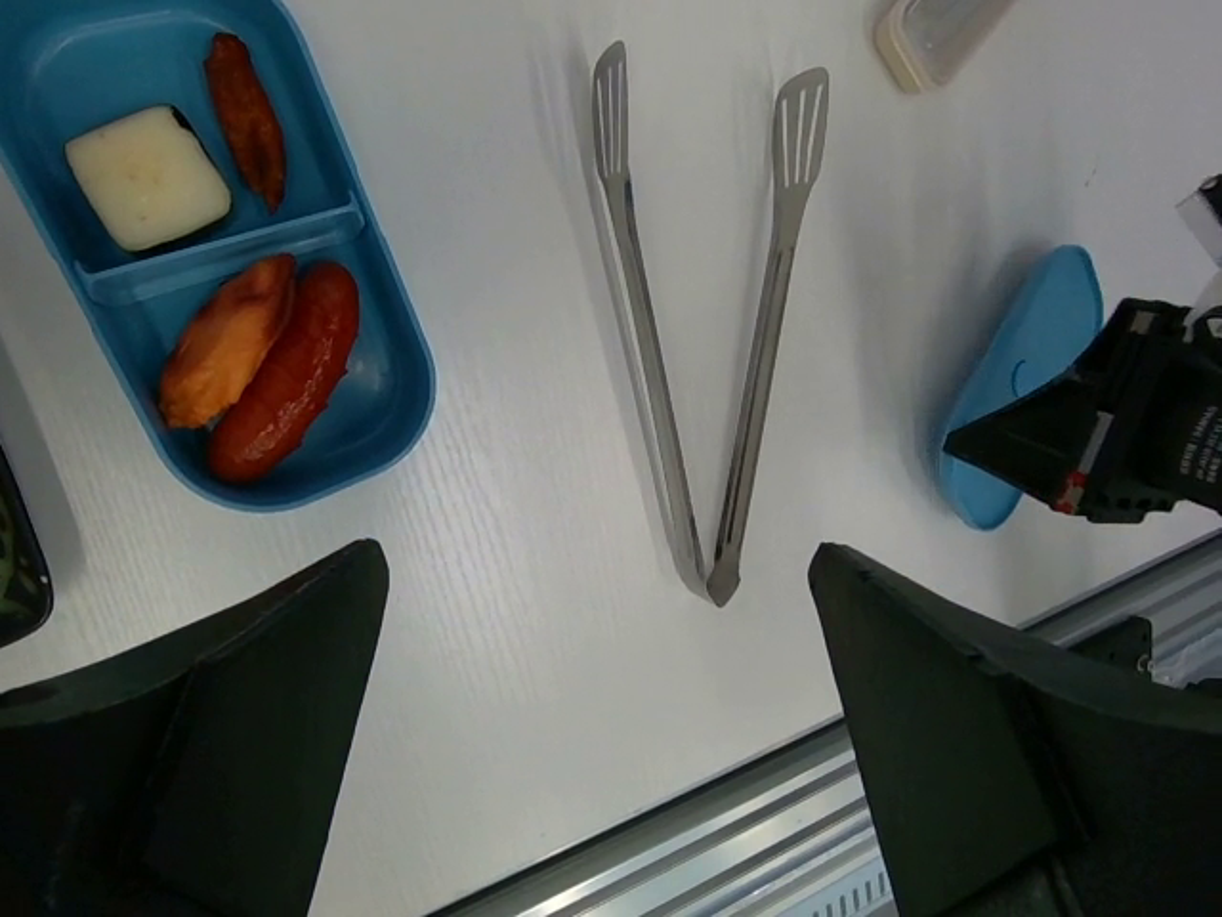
1. To bring the blue lid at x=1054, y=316 horizontally closer to the red sausage, is moving it leftward in the image the wrong way? Answer in JSON.
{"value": "no"}
2. Towing the blue lid and the red sausage away from the lens together, is the red sausage the trailing one? Answer in JSON.
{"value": "yes"}
3. Which side border of the image, left or right, has more space between it and the blue lid? Answer in JSON.
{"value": "left"}
4. Would the red sausage lead if the red sausage and the blue lid got reeled in toward the camera together? Answer in JSON.
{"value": "yes"}
5. If an object sitting exactly at the photo's centre swapped places with the red sausage, which way would the red sausage move, right or left? Answer in JSON.
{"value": "right"}
